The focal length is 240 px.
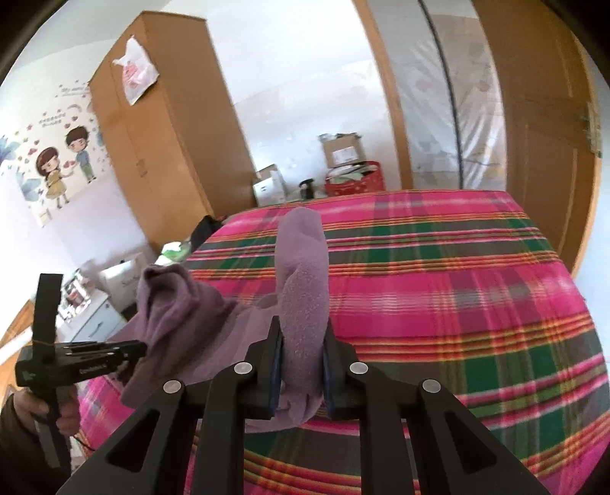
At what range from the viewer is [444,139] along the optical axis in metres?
1.220

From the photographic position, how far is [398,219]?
16.32 inches

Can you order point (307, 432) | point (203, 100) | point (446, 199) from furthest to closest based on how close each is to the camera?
point (203, 100), point (446, 199), point (307, 432)

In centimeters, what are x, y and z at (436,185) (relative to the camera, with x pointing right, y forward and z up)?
(94.8, 143.1, 54.5)

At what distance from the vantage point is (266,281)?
0.369 metres

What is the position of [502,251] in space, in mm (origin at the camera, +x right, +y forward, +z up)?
(294, 258, 15)

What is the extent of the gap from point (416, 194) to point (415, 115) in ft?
3.840

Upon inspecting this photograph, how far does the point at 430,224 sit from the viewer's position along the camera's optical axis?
369mm

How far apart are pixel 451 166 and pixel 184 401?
70.44 inches

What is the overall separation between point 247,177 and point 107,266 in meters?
1.188

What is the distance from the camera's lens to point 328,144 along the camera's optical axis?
1178 millimetres

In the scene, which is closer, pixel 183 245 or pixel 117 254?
pixel 183 245

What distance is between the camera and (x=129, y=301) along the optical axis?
1.196 metres

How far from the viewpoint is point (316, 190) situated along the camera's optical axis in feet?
4.878

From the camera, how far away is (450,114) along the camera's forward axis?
1091mm

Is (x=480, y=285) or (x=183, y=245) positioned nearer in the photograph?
(x=480, y=285)

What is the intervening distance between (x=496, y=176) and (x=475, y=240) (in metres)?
1.534

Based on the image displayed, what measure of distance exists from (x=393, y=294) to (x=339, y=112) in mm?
1246

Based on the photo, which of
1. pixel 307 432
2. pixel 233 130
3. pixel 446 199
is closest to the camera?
pixel 307 432

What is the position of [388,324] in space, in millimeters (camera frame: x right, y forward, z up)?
(91, 238, -68)

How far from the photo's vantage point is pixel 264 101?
121.1cm

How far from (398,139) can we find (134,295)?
6.124 ft

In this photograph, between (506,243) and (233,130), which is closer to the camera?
(506,243)
